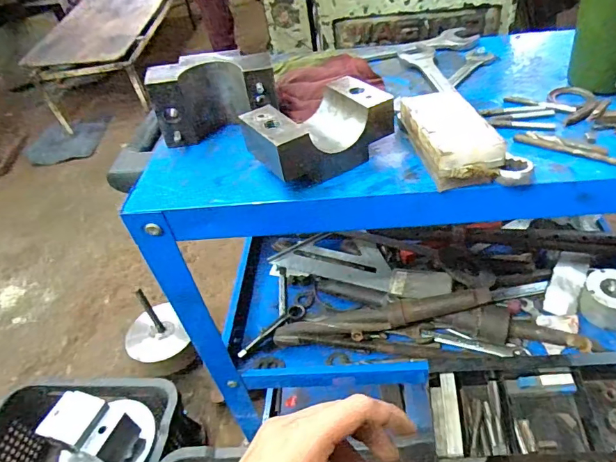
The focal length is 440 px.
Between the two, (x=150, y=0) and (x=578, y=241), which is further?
(x=150, y=0)

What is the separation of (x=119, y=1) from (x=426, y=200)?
8.023ft

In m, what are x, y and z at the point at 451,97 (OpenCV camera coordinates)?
(0.146, -0.136, 0.437)

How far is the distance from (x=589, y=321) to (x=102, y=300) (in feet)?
3.969

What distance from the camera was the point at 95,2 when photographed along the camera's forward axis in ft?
7.454

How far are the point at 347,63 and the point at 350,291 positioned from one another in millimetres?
363

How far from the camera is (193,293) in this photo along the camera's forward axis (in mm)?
492

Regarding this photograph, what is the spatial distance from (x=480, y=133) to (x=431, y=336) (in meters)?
0.377

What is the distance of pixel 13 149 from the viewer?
1905 millimetres

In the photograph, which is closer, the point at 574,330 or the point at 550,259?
the point at 574,330

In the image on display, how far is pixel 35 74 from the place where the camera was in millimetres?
1864

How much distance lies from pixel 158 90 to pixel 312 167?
18.3 cm

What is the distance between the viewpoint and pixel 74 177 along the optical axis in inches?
67.91

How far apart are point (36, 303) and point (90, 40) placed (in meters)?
1.375

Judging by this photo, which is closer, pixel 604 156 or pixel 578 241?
pixel 604 156

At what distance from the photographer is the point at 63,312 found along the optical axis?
4.292ft

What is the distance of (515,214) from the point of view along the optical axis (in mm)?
390

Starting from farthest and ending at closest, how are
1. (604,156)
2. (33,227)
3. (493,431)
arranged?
(33,227)
(493,431)
(604,156)

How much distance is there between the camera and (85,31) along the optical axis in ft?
7.015

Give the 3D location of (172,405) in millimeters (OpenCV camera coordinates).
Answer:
(-245, 318, 831)

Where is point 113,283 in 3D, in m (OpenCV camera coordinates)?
(-0.572, 0.156, 1.370)

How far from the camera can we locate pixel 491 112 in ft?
1.501

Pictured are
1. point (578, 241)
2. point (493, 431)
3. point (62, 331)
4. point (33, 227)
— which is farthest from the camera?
point (33, 227)
